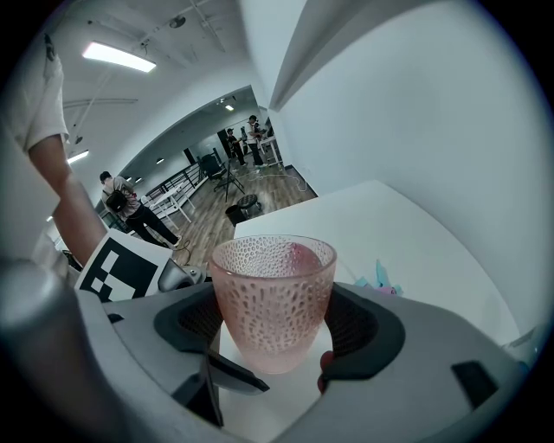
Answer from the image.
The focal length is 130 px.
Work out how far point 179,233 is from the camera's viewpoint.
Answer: 240.9 centimetres
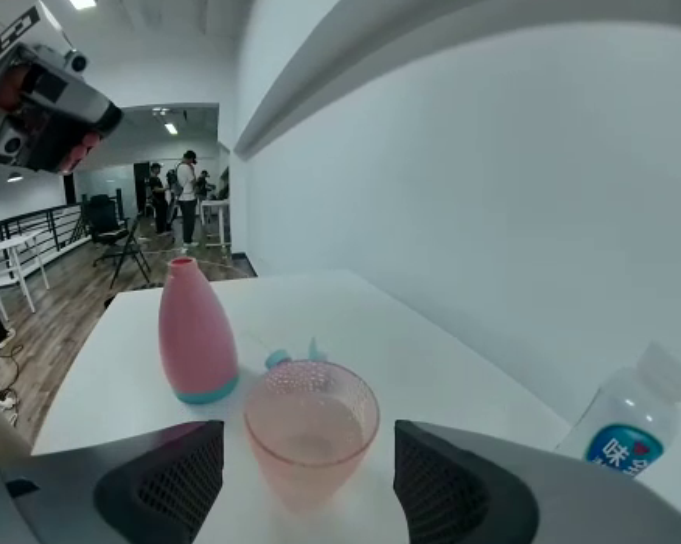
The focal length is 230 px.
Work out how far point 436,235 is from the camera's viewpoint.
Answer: 49.6 centimetres
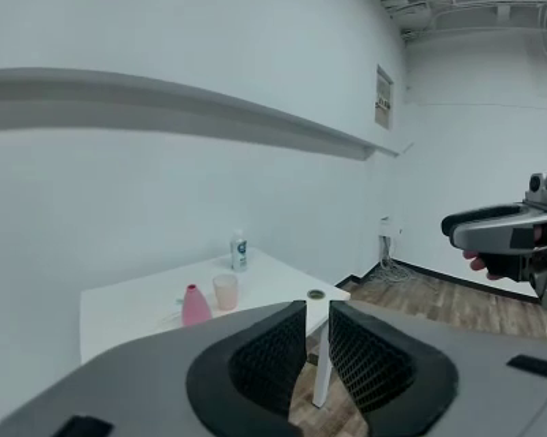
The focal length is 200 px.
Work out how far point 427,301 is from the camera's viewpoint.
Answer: 167.9 centimetres
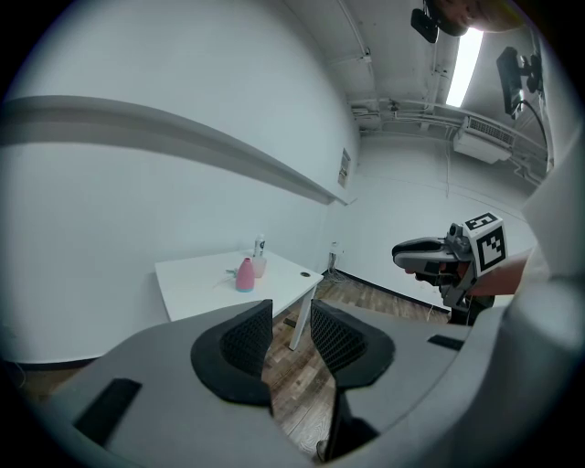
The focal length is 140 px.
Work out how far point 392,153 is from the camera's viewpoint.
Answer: 217.8 centimetres
